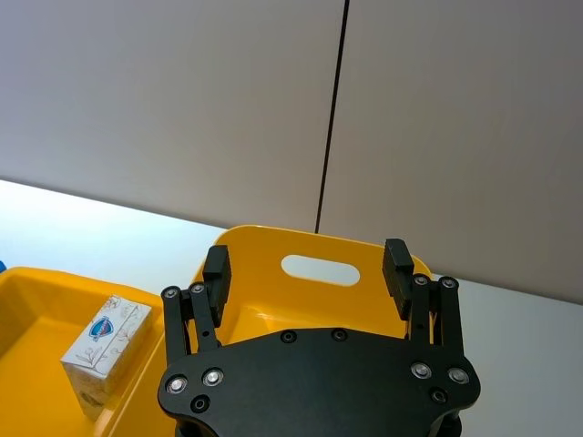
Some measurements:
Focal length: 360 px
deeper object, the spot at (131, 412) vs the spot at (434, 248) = the spot at (434, 248)
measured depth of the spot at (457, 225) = 409 mm
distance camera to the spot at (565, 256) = 391 mm
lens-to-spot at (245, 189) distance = 468 mm
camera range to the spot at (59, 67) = 427 mm
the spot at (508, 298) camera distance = 443 mm
